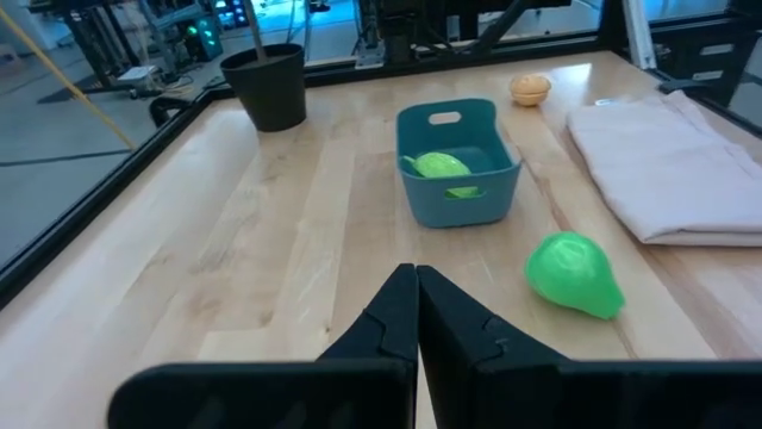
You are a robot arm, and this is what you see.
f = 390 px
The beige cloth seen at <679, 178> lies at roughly 13 in from the camera.
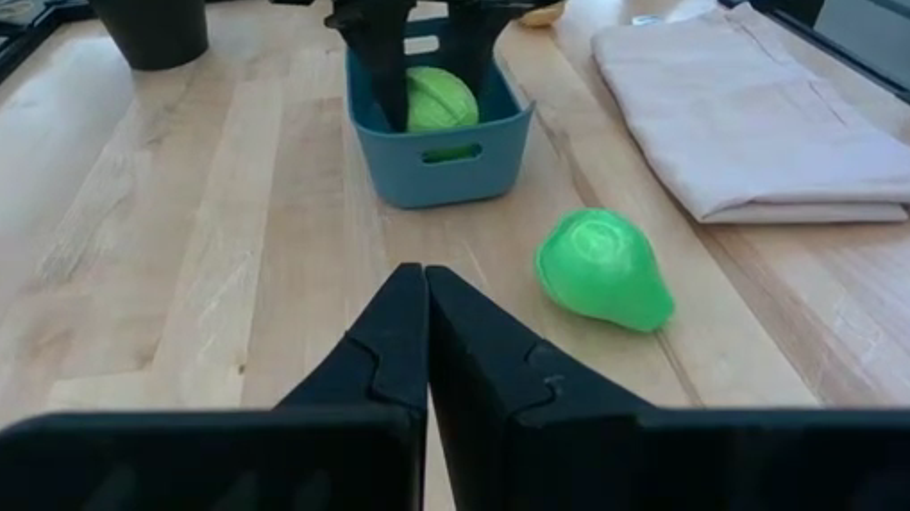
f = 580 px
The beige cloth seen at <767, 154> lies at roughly 13 in from the camera.
